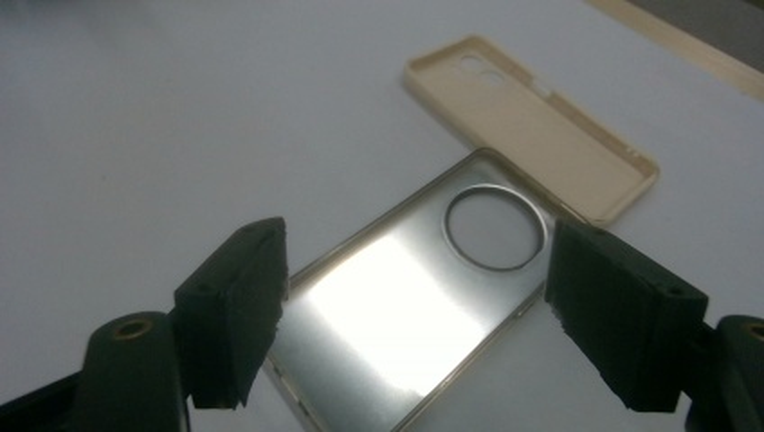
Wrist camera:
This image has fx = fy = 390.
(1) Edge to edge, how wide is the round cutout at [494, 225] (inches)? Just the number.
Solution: 2.1
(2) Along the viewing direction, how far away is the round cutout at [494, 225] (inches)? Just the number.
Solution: 8.4
